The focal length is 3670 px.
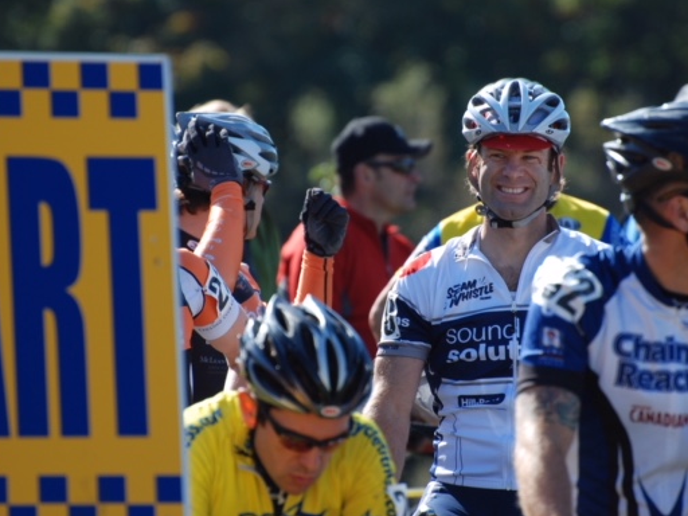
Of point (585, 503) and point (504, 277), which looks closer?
point (585, 503)

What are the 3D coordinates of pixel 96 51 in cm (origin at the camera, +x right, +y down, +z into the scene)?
(-356, -296, 5278)

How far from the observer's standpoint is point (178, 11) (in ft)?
197

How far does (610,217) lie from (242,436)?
235 inches

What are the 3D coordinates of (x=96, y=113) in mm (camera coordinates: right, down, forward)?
(-570, -332, 8450)

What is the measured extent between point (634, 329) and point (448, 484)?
3.06m

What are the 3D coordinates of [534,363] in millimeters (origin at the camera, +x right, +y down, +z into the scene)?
(476, 264, 9192)

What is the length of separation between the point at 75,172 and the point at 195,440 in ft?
4.09

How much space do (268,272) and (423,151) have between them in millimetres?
4379

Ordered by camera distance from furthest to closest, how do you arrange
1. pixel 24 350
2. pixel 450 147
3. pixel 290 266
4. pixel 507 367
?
pixel 450 147 > pixel 290 266 > pixel 507 367 > pixel 24 350

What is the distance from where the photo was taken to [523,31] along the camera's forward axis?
2402 inches

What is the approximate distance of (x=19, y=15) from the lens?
55885mm

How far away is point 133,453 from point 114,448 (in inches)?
1.8

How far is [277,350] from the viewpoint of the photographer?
30.7 ft

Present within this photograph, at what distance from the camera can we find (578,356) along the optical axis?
9175 millimetres

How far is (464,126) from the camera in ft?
43.6

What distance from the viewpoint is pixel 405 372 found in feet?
39.3

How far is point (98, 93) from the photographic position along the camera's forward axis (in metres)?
8.43

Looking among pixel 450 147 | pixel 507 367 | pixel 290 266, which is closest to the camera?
pixel 507 367

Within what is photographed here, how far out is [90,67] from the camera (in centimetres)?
843

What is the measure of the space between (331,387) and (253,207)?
15.4 ft

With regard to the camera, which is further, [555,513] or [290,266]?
[290,266]

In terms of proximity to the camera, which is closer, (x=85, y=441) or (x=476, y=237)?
(x=85, y=441)
